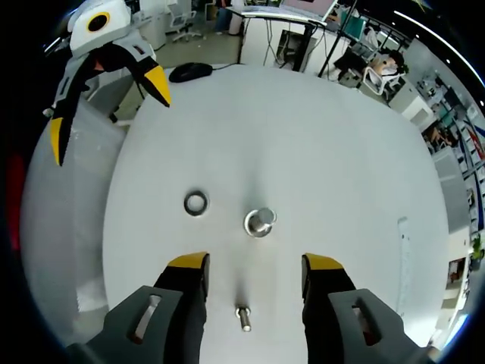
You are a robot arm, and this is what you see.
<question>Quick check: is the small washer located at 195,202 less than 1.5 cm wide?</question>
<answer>no</answer>
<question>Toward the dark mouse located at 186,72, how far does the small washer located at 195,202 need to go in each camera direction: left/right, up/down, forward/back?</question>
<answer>left: 7.9 cm, up: 29.4 cm, forward: 8.2 cm</answer>
